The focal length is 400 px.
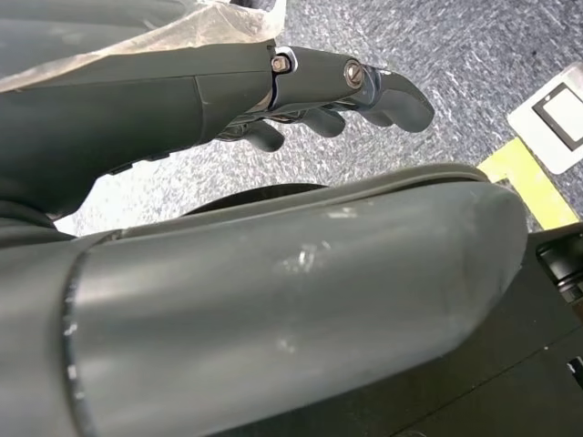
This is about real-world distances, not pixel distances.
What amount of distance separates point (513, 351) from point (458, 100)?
0.577 m

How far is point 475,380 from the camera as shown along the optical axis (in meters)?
0.111

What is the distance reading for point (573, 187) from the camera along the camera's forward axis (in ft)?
1.652

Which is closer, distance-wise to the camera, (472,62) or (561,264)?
(561,264)

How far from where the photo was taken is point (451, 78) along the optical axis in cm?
62.1

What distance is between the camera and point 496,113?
57.3 centimetres

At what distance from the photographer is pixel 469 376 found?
0.111 metres

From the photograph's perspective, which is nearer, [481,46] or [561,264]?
[561,264]

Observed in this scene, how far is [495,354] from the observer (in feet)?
0.385

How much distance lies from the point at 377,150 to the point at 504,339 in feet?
1.976

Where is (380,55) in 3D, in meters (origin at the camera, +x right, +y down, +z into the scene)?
(0.162, -0.296, 0.709)

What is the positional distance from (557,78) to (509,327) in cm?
54.7

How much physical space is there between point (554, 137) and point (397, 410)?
0.563 m

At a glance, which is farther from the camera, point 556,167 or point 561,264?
point 556,167

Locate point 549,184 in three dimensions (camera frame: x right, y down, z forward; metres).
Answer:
(0.360, -0.048, 0.524)

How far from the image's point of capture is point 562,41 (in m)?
0.518

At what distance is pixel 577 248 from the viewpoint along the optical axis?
0.614ft

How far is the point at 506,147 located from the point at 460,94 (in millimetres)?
115

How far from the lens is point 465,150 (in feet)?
1.969

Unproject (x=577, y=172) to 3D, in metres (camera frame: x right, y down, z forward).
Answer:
(0.384, -0.062, 0.501)
